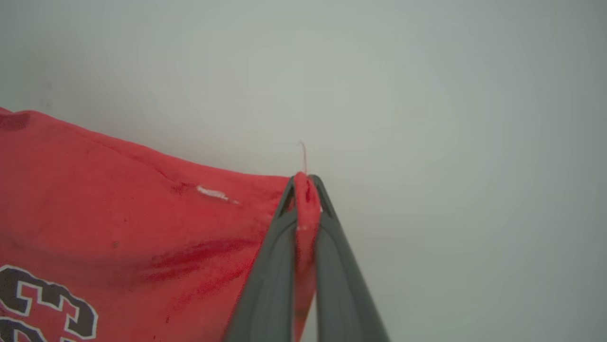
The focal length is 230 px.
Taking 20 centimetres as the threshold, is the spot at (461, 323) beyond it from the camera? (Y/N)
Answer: Y
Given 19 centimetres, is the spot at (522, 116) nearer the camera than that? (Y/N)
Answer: N
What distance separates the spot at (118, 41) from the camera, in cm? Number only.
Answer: 25.4
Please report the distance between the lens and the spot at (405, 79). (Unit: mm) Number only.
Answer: 266
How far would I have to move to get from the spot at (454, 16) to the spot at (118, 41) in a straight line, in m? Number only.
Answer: 0.368
